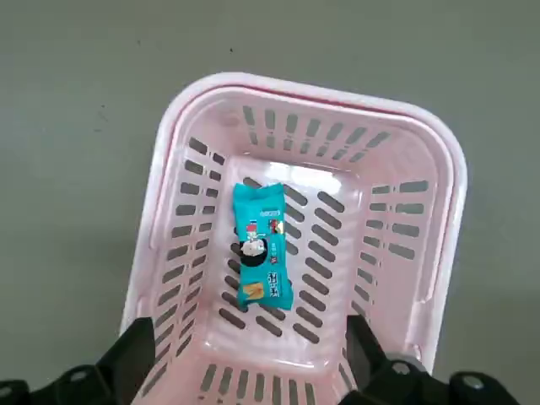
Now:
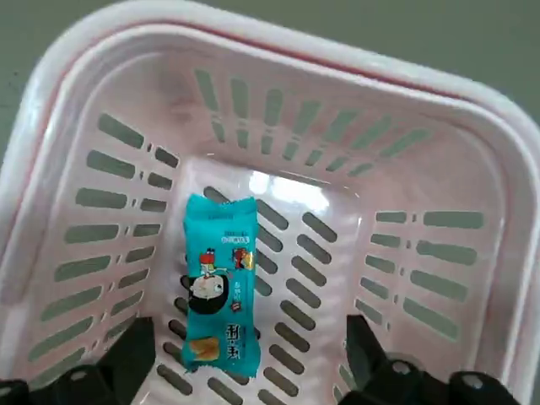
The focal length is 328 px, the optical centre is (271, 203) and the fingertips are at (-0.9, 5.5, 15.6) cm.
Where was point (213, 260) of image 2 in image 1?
[255, 228]
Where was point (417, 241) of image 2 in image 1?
[395, 204]
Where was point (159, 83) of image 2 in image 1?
[220, 115]
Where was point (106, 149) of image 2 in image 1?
[192, 158]
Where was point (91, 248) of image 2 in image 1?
[184, 219]
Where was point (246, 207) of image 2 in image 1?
[276, 191]
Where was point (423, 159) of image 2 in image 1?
[392, 148]
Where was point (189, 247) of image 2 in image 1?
[237, 220]
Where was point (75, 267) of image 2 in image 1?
[178, 230]
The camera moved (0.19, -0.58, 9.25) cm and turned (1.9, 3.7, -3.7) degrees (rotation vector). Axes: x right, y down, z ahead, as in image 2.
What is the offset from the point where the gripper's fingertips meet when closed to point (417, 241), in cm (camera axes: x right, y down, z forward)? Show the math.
Match in image 1: (395, 204)
Lens distortion: small
Without the rotation = (395, 204) rotated by (-1.9, -3.7, 3.7) degrees = (371, 222)
Disparity in x = 371 - 417 = -46 px
Pixels from centre = 371 - 271 = 100 px
Depth = (focal length · move right - pixels from centre · move ahead) / disparity = (328 · 0.19 - 100 · 9.25) / (-46) = (62.32 - 925) / (-46) = -862.68 / (-46) = 18.8 cm
Right of the camera = (x - centre x) · depth / focal length = (417 - 271) · 18.8 / 328 = 8.4 cm
Down from the camera = (y - centre y) · depth / focal length = (241 - 203) · 18.8 / 328 = 2.2 cm
From the fingertips = (right, down, depth) - fingertips = (8.4, 2.2, 18.8) - (-0.9, 5.5, 15.6) = (9.3, -3.3, 3.2) cm
Would the fingertips close on that exact spot? no
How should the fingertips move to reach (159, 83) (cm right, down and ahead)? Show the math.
Match in image 1: (220, 115)
Lens distortion: small
Without the rotation = (220, 115) rotated by (-1.9, -3.7, 3.7) degrees = (204, 122)
Disparity in x = 204 - 159 = 45 px
Pixels from centre = 204 - 271 = -67 px
Depth = (focal length · move right - pixels from centre · move ahead) / disparity = (328 · 0.19 - (-67) · 9.25) / 45 = (62.32 - (-619.75)) / 45 = 682.07 / 45 = 15.2 cm
Right of the camera = (x - centre x) · depth / focal length = (159 - 271) · 15.2 / 328 = -5.2 cm
Down from the camera = (y - centre y) · depth / focal length = (83 - 203) · 15.2 / 328 = -5.6 cm
From the fingertips = (right, down, depth) - fingertips = (-5.2, -5.6, 15.2) - (-0.9, 5.5, 15.6) = (-4.3, -11.1, -0.4) cm
Would the fingertips close on that exact spot? no
